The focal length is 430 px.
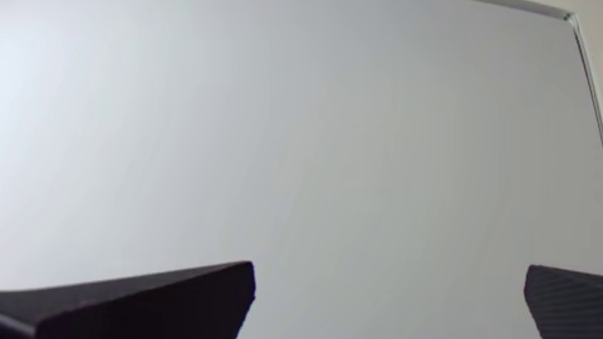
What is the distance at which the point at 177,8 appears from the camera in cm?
86.5

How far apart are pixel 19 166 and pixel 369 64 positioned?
72.5 cm

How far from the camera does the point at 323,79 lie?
76.1 cm

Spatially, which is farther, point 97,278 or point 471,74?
point 471,74

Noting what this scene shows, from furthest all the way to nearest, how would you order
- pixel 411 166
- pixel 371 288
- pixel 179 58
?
pixel 179 58 > pixel 411 166 > pixel 371 288

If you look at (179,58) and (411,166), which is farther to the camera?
(179,58)

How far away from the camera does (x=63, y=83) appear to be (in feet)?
2.65

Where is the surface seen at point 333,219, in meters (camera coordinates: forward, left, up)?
(0.655, -0.048, -0.075)

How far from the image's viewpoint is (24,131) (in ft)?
2.53

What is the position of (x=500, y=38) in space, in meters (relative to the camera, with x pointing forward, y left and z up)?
(0.783, -0.397, 0.272)

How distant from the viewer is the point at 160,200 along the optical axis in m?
0.69

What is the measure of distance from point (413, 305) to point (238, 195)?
0.32m

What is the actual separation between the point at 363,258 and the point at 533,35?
593mm

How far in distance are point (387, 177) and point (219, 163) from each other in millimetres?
275

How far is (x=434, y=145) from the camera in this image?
2.279 ft

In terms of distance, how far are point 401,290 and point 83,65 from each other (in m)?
0.76

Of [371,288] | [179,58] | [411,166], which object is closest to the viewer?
[371,288]

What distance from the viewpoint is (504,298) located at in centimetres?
58.3

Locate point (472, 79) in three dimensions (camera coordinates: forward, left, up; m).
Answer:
(0.744, -0.314, 0.169)

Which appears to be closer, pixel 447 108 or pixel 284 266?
pixel 284 266

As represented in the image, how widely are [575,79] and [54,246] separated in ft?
3.42

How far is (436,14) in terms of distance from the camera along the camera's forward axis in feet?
2.67

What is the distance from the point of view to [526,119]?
2.311ft
